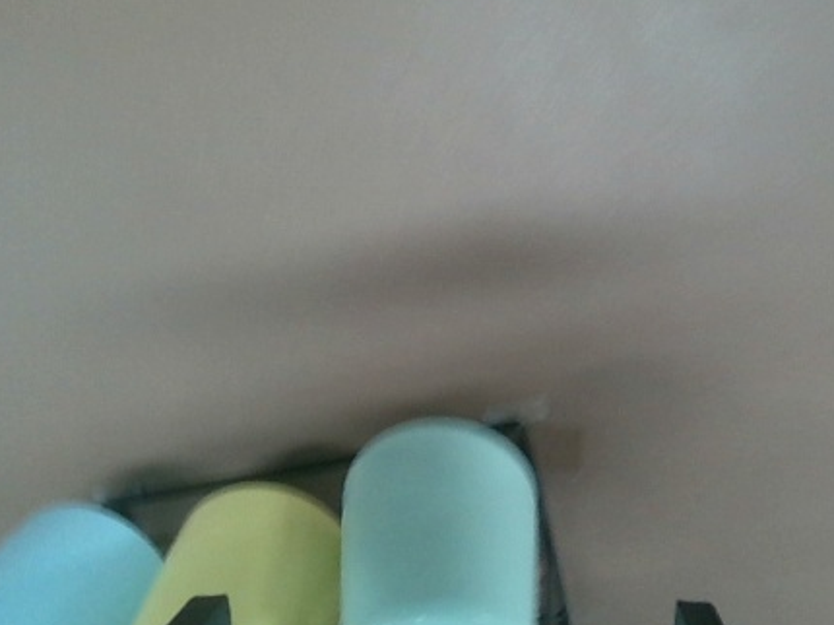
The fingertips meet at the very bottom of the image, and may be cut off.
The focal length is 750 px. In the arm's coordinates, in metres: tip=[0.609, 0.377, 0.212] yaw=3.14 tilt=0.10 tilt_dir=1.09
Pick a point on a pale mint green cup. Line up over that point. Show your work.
Pale mint green cup: pixel (441, 495)
Where the gripper would land: (489, 455)
Offset right in the picture: about -0.015 m
Offset up in the picture: about -0.007 m
Picture right, in the arm's axes = (cos(yaw), sin(yaw)) = (cos(3.14), sin(3.14)) = (-1.000, 0.002)
Picture up, in the arm's axes = (-sin(yaw), cos(yaw)) = (-0.002, -1.000)
Move = offset right * picture right + offset up * picture up = -0.015 * (-1.000, 0.002) + (-0.007) * (-0.002, -1.000) = (0.015, 0.007) m
Target = tip + move = (0.609, 0.377) + (0.015, 0.007) = (0.624, 0.384) m
Length of the move = sqrt(0.015^2 + 0.007^2) = 0.017 m
Lined up to begin with (within 0.02 m)? 0.017 < 0.02, so yes
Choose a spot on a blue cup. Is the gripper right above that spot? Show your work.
Blue cup: pixel (32, 624)
Where the gripper would land: (489, 455)
Offset right in the picture: about -0.160 m
Offset up in the picture: about -0.054 m
Picture right, in the arm's axes = (cos(yaw), sin(yaw)) = (cos(3.14), sin(3.14)) = (-1.000, 0.002)
Picture up, in the arm's axes = (-sin(yaw), cos(yaw)) = (-0.002, -1.000)
Move = offset right * picture right + offset up * picture up = -0.160 * (-1.000, 0.002) + (-0.054) * (-0.002, -1.000) = (0.160, 0.054) m
Target = tip + move = (0.609, 0.377) + (0.160, 0.054) = (0.769, 0.431) m
Length of the move = sqrt(0.160^2 + 0.054^2) = 0.169 m
Lined up (within 0.02 m)? 0.169 >= 0.02, so no
